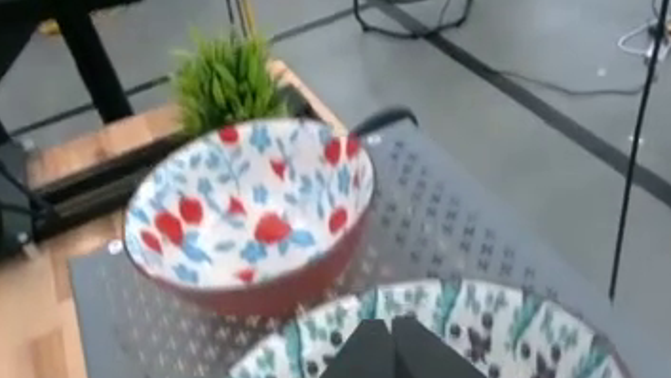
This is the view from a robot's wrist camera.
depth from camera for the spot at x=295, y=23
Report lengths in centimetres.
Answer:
298.2 centimetres from the camera.
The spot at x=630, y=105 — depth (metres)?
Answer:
The depth is 2.056 metres.
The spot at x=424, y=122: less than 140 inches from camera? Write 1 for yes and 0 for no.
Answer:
1
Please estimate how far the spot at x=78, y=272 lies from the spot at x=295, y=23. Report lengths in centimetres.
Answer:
Just about 275.8 centimetres.
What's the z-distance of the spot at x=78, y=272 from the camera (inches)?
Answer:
The camera is 13.7 inches from the spot at x=78, y=272.
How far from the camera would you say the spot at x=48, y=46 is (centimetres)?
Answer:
I'd estimate 325.6 centimetres.
